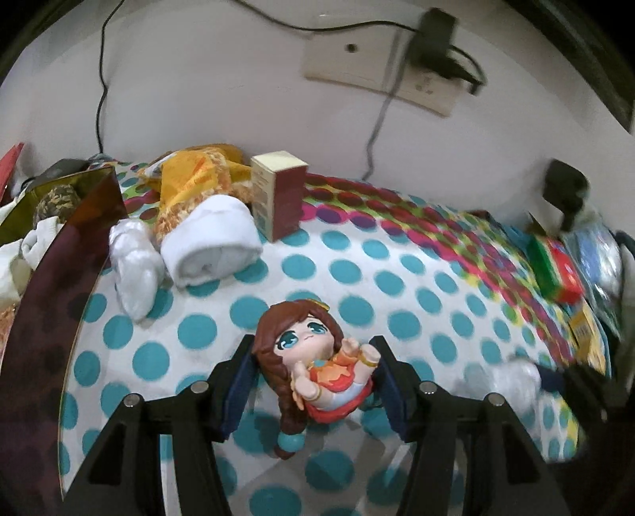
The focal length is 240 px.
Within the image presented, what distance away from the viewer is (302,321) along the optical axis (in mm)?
104

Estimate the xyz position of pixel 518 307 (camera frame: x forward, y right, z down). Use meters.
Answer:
(0.188, 0.216, 0.035)

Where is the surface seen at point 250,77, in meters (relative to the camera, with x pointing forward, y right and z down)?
(0.194, -0.069, -0.214)

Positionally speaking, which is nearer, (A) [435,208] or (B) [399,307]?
(B) [399,307]

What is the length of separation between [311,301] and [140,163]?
326 mm

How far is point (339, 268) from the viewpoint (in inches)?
7.15

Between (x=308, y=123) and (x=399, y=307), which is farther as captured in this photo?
(x=308, y=123)

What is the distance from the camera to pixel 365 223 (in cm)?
22.5

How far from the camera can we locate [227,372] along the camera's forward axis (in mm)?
83

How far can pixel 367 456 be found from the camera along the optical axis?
9.7 centimetres

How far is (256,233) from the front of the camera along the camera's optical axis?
15.1cm

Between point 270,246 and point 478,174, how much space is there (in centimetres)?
29.6

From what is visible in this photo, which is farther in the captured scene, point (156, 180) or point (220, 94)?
point (220, 94)

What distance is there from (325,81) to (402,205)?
16.8 cm

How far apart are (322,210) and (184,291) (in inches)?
5.71

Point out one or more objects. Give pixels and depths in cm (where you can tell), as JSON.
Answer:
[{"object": "rolled white sock", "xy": [210, 238], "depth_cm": 12.6}, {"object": "dark box", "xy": [60, 246]}, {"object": "polka-dot cloth", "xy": [357, 270], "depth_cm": 18.3}, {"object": "small doll", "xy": [314, 357], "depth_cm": 9.1}, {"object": "brown carton", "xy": [282, 195], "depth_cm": 15.8}]

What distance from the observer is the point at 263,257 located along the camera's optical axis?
0.176 metres

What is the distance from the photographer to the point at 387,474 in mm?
90
